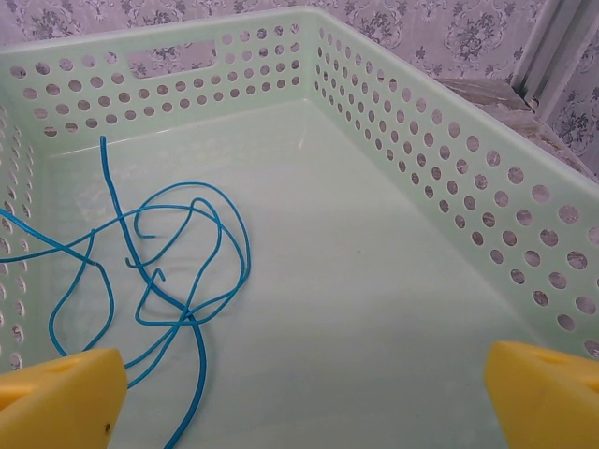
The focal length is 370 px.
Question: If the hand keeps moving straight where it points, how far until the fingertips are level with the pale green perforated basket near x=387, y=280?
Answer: 10.8 cm.

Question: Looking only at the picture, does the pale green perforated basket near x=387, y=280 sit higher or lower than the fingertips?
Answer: Higher.

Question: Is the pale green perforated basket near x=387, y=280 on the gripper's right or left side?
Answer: Right.

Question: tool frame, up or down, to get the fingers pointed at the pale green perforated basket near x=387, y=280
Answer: Down.

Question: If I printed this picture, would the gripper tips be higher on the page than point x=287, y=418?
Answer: Yes.

